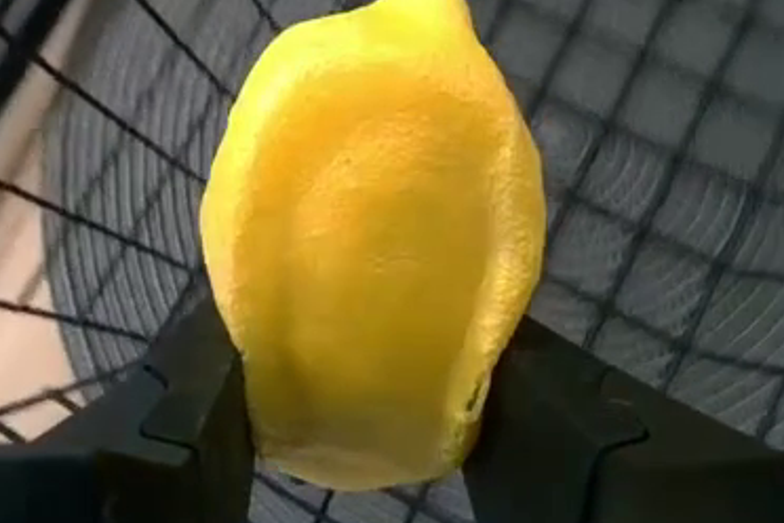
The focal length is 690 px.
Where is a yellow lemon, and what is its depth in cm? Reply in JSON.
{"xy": [371, 201], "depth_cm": 7.8}
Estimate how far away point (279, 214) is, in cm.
7.9
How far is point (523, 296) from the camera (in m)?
0.082
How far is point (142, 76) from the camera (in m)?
0.260
